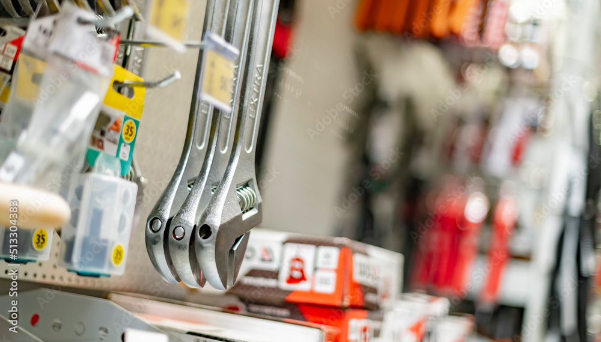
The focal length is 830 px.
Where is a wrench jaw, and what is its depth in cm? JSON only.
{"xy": [225, 241], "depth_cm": 70.2}
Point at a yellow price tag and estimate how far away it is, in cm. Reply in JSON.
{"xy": [218, 77], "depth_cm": 68.8}
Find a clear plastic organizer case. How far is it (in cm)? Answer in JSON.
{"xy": [99, 226], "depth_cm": 71.6}
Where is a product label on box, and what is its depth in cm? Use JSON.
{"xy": [117, 124], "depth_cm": 74.8}
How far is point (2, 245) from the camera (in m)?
0.686
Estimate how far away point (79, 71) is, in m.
0.638
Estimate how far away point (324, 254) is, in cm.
95.4
